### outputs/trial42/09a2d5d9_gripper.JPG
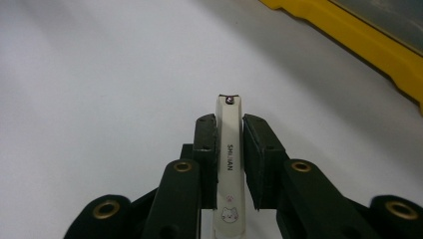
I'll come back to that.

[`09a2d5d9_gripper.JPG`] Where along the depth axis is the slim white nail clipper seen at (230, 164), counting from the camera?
0.080 m

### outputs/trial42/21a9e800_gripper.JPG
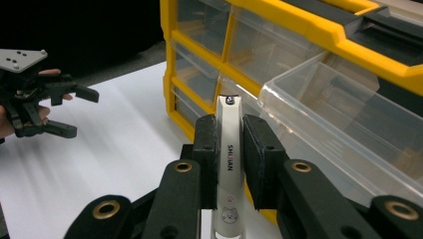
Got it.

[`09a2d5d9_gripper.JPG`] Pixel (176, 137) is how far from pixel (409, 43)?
0.164 m

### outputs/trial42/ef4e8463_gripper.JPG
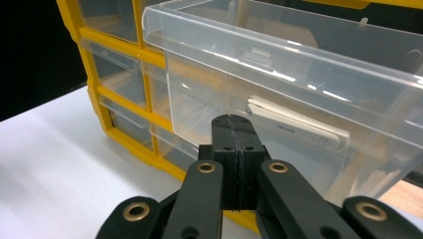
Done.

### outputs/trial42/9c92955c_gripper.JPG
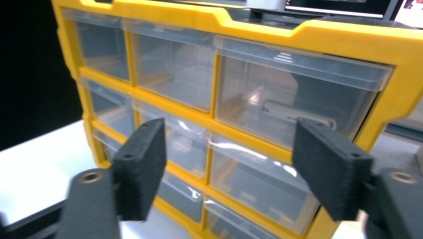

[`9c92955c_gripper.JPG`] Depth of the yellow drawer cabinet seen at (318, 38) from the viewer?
0.132 m

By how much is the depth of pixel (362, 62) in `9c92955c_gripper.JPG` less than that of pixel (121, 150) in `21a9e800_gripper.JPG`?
0.316 m

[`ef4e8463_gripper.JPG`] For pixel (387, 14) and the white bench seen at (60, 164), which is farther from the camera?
the white bench seen at (60, 164)

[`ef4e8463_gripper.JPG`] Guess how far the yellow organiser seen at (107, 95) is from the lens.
0.352 m

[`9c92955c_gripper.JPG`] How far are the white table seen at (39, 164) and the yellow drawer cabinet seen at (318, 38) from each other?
0.538 m

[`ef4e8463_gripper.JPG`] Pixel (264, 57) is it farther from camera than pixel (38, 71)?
no

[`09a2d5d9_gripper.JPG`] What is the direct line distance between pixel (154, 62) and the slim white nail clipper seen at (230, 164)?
0.126 m

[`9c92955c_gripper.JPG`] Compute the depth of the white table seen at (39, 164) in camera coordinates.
0.440 m

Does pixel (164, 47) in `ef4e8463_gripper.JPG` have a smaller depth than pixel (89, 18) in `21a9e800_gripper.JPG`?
yes

